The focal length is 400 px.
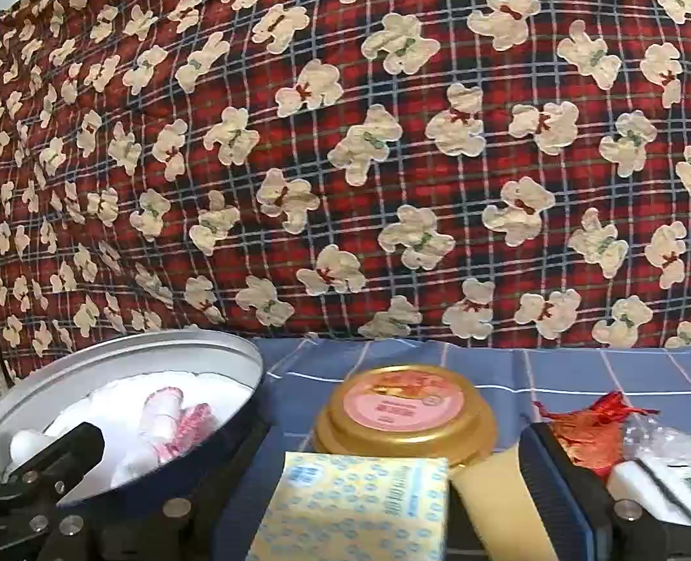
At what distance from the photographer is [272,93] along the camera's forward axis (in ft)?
1.32

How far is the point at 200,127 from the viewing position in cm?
43.6

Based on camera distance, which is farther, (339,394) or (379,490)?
(339,394)

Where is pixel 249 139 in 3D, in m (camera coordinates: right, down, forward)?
(-0.109, -0.157, 0.416)

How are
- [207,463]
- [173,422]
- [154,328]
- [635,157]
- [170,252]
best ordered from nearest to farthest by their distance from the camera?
[207,463]
[173,422]
[635,157]
[170,252]
[154,328]

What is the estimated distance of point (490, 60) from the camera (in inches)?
13.11

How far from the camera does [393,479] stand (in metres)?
0.16

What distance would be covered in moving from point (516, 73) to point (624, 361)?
324mm

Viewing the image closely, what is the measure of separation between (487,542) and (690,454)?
16.4 cm

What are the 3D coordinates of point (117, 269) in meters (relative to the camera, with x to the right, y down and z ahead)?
(-0.367, -0.027, 0.562)

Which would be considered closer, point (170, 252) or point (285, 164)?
point (285, 164)

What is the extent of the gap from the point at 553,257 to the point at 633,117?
0.18 meters

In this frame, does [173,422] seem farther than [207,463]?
Yes

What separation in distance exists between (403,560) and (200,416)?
19.9cm

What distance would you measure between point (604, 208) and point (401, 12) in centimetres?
29.6

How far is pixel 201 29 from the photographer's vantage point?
41.8 centimetres

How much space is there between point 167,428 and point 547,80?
0.45 m

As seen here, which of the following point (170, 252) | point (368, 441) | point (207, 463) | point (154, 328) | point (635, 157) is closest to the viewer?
point (207, 463)

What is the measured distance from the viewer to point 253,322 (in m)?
0.50

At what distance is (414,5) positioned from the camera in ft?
1.10

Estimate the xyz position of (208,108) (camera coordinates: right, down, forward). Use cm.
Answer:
(-16.9, -20.8, 42.8)

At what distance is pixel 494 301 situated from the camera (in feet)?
1.36

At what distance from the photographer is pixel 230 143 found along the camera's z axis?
424 mm
